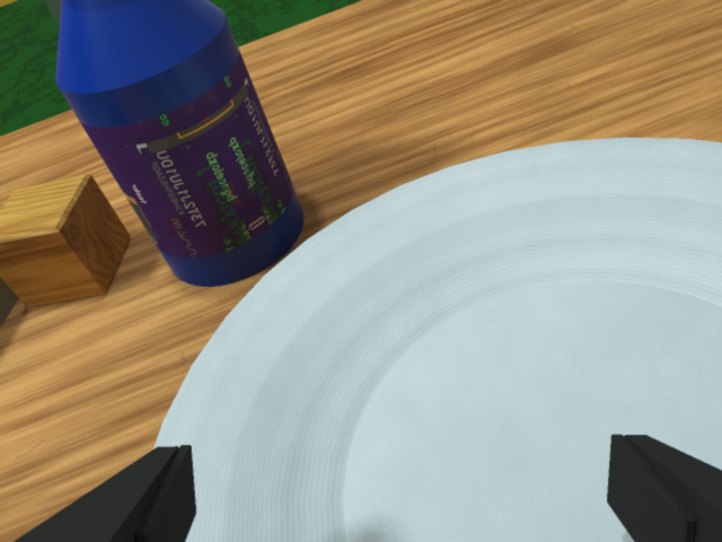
Approach-axis distance from fingertips to the bottle at column 181, row 132, please. Answer in centimeters. Answer: 8.5 centimetres.
From the jaws, how far left or right is the block at column 60, row 241? Answer in centimeters. Answer: Left: 11.5 centimetres.
Fingertips to the plate at column 468, row 353: how far? Answer in centimeters. Answer: 6.0 centimetres.
How far must the fingertips go to be at the surface at column 213, row 482? Answer in centimeters. Answer: 5.4 centimetres.
What is the depth value of the block at column 60, row 241? Answer in centimeters. Answer: 24.0 centimetres.
sideways offset the bottle at column 181, row 132 vs gripper
Answer in centimeters. Answer: Left: 6.2 centimetres.
how much sideways and how much vertical for the gripper to target the surface at column 228, row 355
Answer in centimeters. Answer: Left: 4.5 centimetres, up: 0.6 centimetres.
